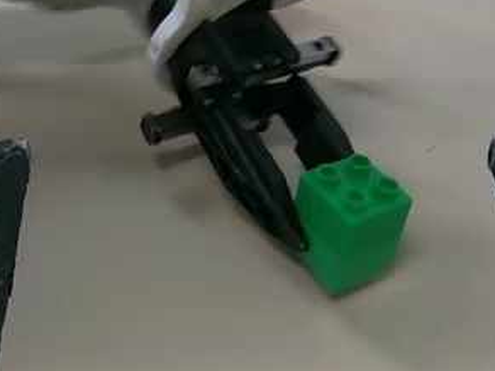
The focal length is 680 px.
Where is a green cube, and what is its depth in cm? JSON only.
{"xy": [353, 209], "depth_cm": 24.4}
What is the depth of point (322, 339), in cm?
24.4
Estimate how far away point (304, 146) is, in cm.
31.3
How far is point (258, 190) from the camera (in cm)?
27.1
